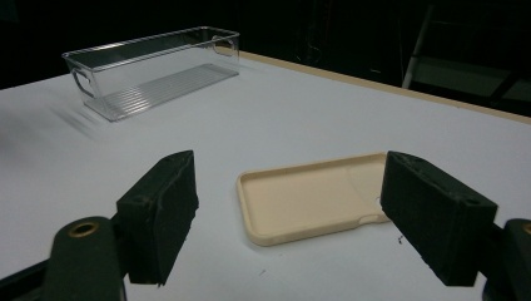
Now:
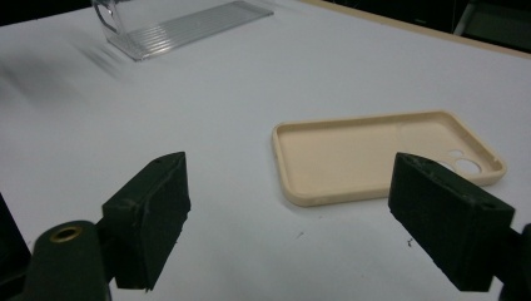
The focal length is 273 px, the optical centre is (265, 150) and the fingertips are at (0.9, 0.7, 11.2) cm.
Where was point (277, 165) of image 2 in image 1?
[241, 210]
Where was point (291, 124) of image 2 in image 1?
[253, 173]
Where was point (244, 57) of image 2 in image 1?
[212, 114]
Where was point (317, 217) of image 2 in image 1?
[278, 255]
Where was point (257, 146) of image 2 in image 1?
[223, 194]
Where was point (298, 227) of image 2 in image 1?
[261, 265]
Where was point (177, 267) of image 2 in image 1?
out of view
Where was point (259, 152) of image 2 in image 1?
[225, 200]
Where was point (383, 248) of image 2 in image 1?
[339, 278]
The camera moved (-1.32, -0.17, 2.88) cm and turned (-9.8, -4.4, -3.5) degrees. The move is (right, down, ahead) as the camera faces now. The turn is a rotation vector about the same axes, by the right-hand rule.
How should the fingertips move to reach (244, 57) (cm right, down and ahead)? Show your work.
In image 1: (212, 114)
Lens distortion: small
With the camera's turn undone = (212, 114) rotated by (9.8, 4.4, 3.5) degrees = (236, 63)
Disparity in x = 236 − 244 = -8 px, too small to triangulate
Depth by eye ≈ 34.5 cm
Right of the camera = (x − centre x) × depth / focal length = (244 − 265) × 34.5 / 273 = -2.7 cm
Down from the camera = (y − centre y) × depth / focal length = (57 − 150) × 34.5 / 273 = -11.8 cm
From the fingertips = (right, down, depth) − fingertips = (-2.7, -11.8, 34.5) − (0.9, 0.7, 11.2) = (-3.6, -12.5, 23.3) cm
Between the fingers? no
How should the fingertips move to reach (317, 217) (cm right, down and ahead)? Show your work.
In image 1: (278, 255)
Lens distortion: small
With the camera's turn undone = (278, 255) rotated by (9.8, 4.4, 3.5) degrees = (293, 206)
Disparity in x = 293 − 317 = -24 px
Pixels from centre = 293 − 265 = 28 px
Depth = (focal length × move right − pixels from centre × move ahead) / disparity = (273 × (-1.32) − 28 × 2.88) / (-24) = (-360.36 − 80.64) / (-24) = -441 / (-24) = 18.4 cm
Right of the camera = (x − centre x) × depth / focal length = (317 − 265) × 18.4 / 273 = 3.5 cm
Down from the camera = (y − centre y) × depth / focal length = (217 − 150) × 18.4 / 273 = 4.5 cm
From the fingertips = (right, down, depth) − fingertips = (3.5, 4.5, 18.4) − (0.9, 0.7, 11.2) = (2.6, 3.8, 7.2) cm
Between the fingers? no
